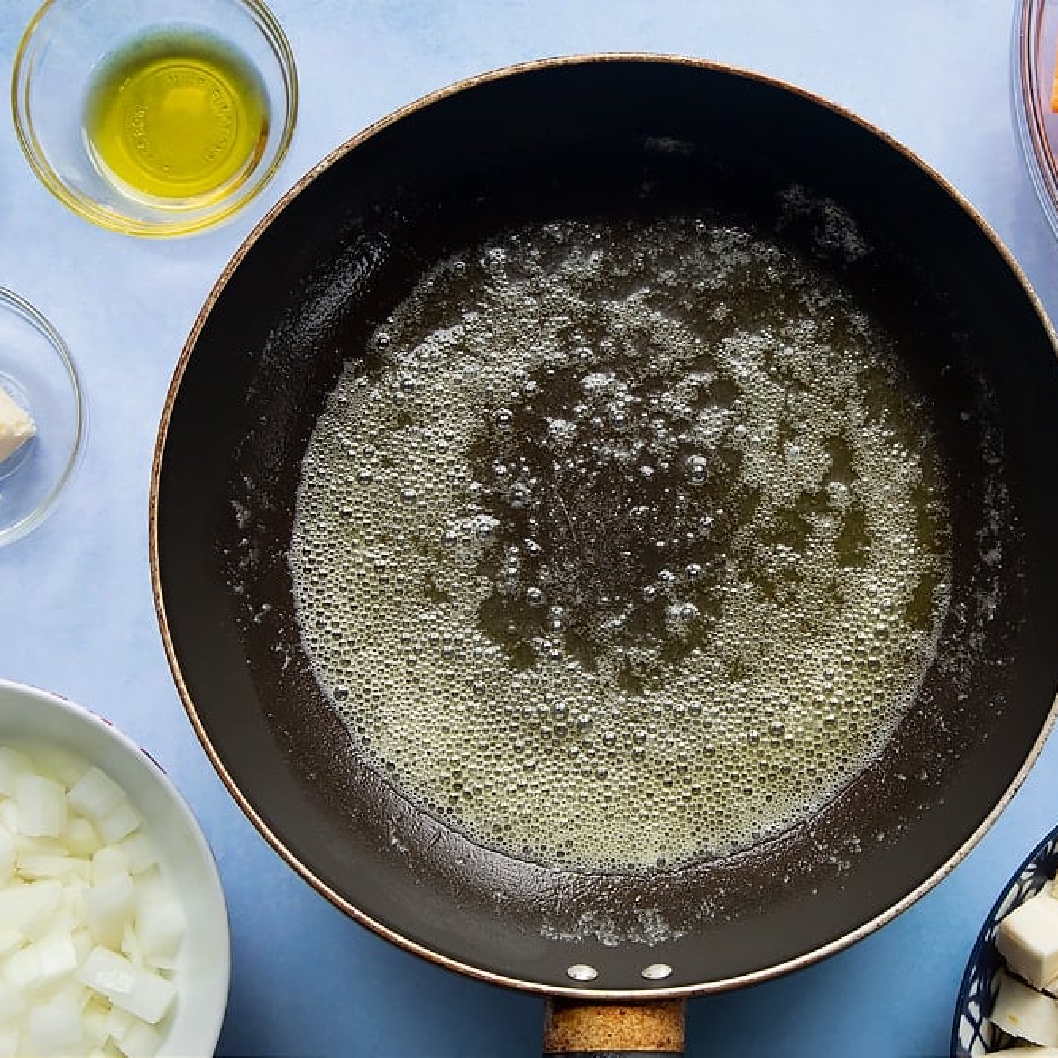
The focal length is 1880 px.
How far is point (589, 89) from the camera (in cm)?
55.4
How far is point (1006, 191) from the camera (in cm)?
60.1
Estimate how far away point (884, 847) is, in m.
0.562
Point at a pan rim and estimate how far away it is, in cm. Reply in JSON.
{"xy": [727, 979], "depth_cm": 51.8}
